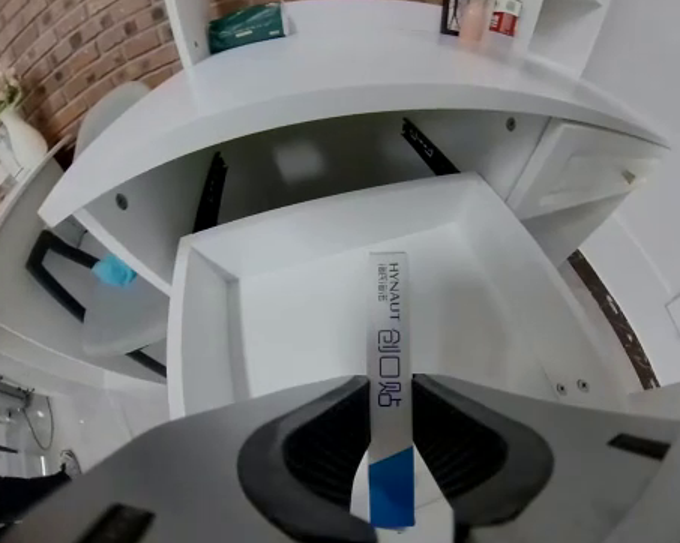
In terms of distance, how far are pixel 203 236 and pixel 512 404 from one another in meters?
0.271

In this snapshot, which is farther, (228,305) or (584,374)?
(228,305)

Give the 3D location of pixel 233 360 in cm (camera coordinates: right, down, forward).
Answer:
(-11.7, 9.6, 23.6)

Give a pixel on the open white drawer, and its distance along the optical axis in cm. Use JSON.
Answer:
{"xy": [284, 311], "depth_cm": 25.7}

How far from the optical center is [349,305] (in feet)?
0.821

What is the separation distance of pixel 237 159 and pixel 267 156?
0.064 metres

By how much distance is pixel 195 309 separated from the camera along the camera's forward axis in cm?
20.4

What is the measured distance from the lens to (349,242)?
0.899 feet

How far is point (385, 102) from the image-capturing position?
0.324 ft

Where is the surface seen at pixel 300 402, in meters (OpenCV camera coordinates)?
(-0.015, 0.045, 0.073)

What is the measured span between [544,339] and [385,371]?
19.5 cm

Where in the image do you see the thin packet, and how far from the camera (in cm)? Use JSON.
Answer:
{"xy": [389, 326], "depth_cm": 10.7}

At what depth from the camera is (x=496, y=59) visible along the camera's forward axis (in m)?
0.144

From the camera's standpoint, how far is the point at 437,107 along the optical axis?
0.102 m

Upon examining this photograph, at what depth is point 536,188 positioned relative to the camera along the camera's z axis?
7.30 inches

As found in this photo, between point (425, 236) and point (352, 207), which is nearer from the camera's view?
point (352, 207)

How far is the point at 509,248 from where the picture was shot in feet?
0.641

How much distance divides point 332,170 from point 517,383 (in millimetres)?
522
